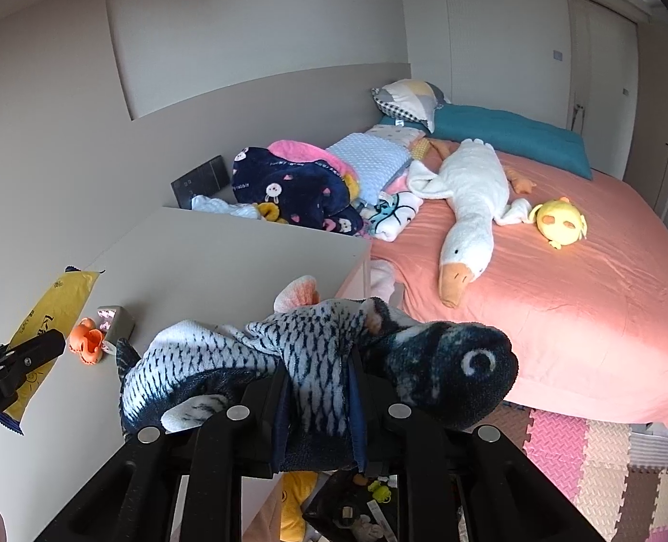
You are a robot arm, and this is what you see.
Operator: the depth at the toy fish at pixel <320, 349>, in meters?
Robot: roughly 0.106 meters
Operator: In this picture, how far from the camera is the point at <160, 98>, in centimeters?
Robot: roughly 49.2 centimeters
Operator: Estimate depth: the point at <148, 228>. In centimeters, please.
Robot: roughly 51.7 centimeters
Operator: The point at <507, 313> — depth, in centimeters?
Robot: roughly 67.8 centimeters
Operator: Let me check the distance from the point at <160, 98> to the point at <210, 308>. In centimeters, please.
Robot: roughly 52.2 centimeters
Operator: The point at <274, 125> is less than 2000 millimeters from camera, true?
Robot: yep
